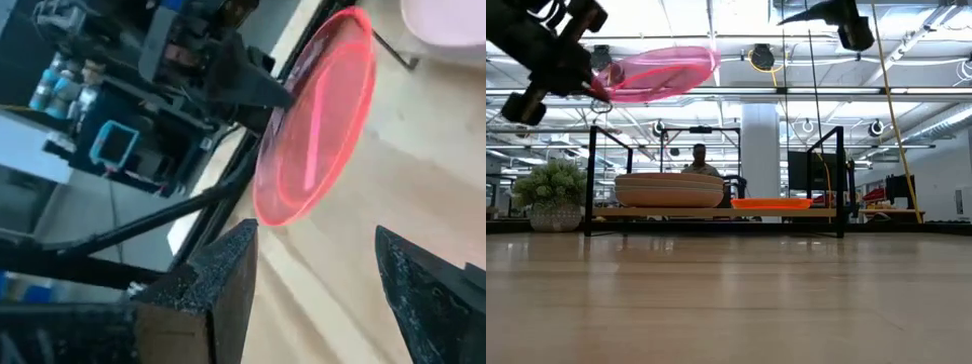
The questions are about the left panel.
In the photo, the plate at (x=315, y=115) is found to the right of the gripper.
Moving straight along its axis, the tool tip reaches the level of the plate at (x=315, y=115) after 18.5 centimeters.
